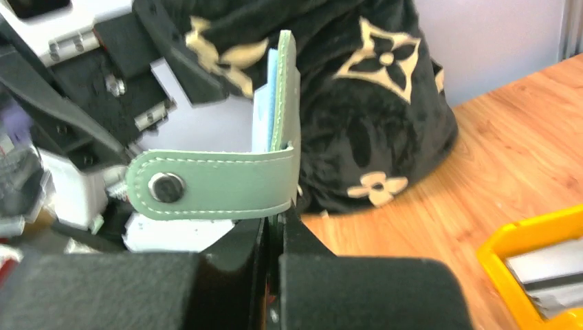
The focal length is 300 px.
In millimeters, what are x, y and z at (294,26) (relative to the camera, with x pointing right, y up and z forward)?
(8, 180, 388)

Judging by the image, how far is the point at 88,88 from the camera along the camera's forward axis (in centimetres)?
24.8

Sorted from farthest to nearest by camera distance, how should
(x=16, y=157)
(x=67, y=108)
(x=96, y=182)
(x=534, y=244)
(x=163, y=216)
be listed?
(x=16, y=157) > (x=96, y=182) > (x=534, y=244) > (x=67, y=108) > (x=163, y=216)

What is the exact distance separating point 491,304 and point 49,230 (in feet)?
2.277

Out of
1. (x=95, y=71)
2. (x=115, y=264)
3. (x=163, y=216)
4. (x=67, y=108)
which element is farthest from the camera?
(x=95, y=71)

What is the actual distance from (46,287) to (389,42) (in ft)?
1.530

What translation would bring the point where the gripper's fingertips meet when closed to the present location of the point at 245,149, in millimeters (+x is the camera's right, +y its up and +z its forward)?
(-107, 56, 629)

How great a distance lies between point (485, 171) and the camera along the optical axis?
53.8 cm

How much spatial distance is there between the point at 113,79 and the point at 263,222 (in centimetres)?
23.1

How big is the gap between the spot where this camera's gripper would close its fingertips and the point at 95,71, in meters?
0.212

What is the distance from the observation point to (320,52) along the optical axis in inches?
16.16

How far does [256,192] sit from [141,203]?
33 millimetres

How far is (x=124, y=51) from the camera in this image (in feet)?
0.839

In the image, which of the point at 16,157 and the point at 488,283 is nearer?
the point at 488,283

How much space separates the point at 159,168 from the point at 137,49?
23.1 centimetres

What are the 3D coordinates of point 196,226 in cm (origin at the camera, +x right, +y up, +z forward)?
(-16.2, -11.1, 51.8)

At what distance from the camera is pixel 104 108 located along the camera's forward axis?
25.5cm

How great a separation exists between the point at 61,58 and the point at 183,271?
28.5 cm

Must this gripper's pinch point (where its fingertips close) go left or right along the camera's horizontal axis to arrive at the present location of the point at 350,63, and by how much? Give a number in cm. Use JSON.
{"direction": "right", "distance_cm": 9.4}

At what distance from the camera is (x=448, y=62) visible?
662mm

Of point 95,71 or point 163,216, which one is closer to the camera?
point 163,216

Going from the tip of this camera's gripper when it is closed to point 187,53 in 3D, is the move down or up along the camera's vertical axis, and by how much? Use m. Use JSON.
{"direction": "up", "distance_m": 0.116}

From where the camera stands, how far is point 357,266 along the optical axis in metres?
0.033

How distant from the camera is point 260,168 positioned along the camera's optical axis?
0.091 m

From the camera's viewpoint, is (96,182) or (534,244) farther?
(96,182)

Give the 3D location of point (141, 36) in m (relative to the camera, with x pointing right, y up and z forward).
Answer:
(-0.132, 0.114, 0.264)

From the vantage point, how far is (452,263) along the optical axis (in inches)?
17.93
